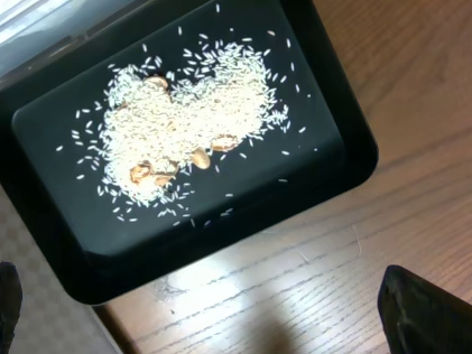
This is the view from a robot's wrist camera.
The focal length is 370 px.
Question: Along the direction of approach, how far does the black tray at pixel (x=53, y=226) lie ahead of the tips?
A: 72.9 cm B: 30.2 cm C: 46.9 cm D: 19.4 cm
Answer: D

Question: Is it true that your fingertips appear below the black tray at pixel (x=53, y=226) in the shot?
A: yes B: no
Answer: A

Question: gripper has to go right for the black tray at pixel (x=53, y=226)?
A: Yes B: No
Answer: B

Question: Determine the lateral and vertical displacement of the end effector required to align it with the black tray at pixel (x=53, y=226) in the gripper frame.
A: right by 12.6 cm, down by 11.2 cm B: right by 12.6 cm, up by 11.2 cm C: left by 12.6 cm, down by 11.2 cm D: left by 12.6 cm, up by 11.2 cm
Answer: C

